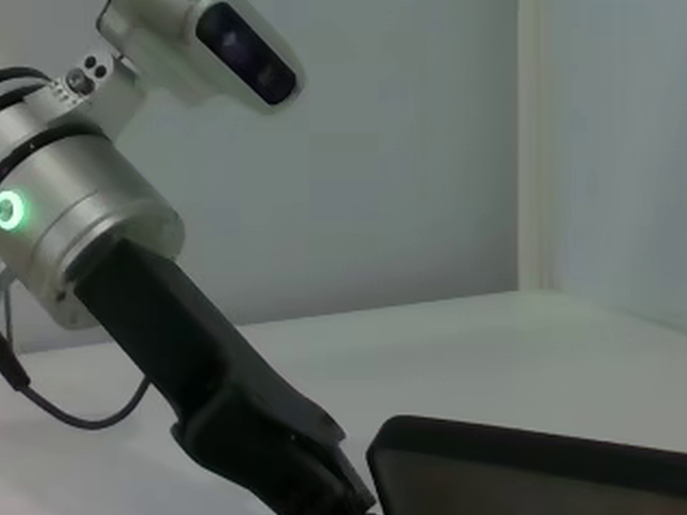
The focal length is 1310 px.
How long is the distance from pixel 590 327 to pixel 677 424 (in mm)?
202

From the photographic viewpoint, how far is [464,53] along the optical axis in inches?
37.98

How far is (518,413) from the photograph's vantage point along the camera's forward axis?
717 mm

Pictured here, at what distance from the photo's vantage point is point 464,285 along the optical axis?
1006 millimetres

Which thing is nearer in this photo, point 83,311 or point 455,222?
point 83,311

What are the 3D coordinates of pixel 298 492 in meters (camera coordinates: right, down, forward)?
(-0.014, 0.077, 0.441)

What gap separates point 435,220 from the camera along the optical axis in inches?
38.72

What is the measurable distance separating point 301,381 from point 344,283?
187 millimetres

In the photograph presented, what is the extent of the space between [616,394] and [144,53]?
364 millimetres

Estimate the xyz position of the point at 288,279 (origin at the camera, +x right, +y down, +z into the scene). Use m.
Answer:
(-0.039, 0.015, 0.935)

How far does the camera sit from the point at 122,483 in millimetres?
630

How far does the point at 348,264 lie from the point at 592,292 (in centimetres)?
17.9

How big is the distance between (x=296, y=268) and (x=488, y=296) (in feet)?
0.503

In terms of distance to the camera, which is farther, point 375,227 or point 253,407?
point 375,227

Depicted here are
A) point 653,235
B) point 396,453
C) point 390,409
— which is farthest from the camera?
point 653,235

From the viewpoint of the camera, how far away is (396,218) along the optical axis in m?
0.967

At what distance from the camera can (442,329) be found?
2.941 feet

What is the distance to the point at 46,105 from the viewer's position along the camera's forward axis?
479 mm

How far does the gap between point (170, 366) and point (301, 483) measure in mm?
59

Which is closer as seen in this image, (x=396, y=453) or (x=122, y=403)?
(x=396, y=453)

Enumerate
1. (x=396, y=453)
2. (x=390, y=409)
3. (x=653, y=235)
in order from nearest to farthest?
1. (x=396, y=453)
2. (x=390, y=409)
3. (x=653, y=235)

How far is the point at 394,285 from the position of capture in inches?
38.52

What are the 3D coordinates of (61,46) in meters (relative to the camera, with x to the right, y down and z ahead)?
(-0.176, -0.132, 0.824)
